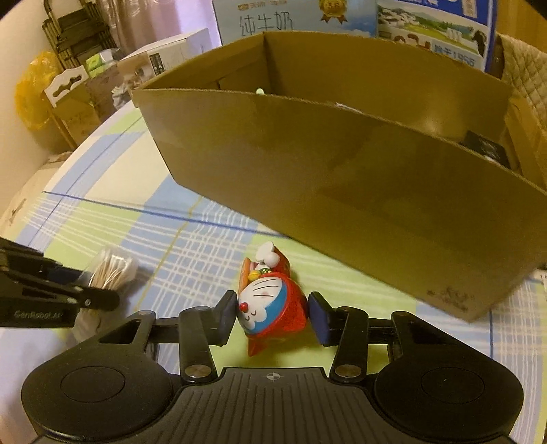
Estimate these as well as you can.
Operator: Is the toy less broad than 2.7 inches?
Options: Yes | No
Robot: Yes
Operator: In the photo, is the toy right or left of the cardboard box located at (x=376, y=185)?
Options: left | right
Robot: left
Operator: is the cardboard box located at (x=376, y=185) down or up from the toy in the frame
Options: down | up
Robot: up
